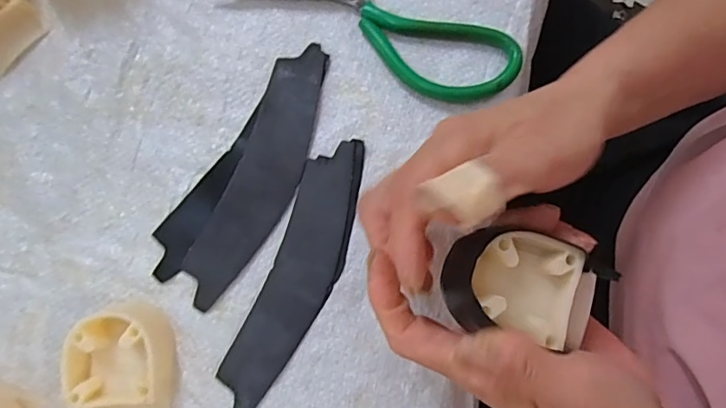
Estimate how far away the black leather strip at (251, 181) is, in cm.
29.7
